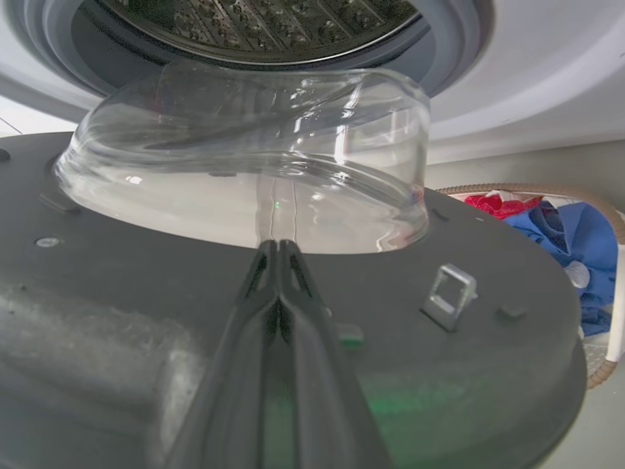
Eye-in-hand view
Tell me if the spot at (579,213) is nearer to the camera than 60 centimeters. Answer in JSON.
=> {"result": true}
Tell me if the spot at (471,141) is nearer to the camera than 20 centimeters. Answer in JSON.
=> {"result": false}
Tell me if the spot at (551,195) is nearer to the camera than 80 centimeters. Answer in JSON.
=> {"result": true}
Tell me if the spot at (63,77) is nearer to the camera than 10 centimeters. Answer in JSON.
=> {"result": false}
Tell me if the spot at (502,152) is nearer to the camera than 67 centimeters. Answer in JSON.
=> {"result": true}
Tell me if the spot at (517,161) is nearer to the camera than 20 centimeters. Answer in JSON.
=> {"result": false}
